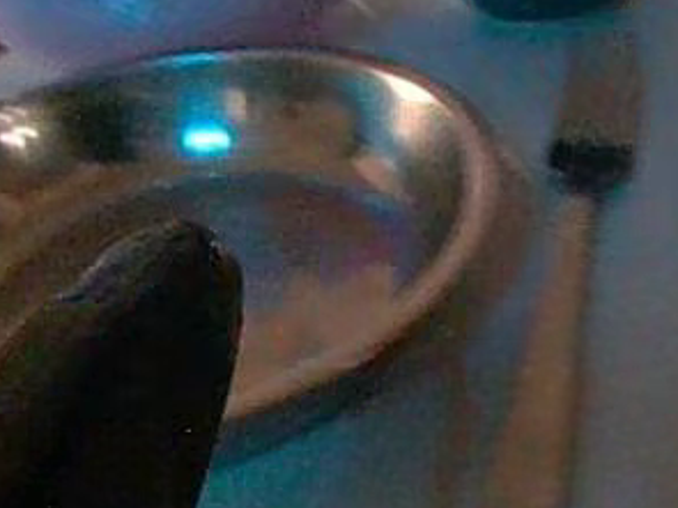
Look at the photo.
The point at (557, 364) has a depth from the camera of 163 mm.
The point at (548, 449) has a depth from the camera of 149 mm.
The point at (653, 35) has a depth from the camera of 271 mm.
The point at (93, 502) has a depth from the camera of 72 mm.
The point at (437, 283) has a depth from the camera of 156 mm.
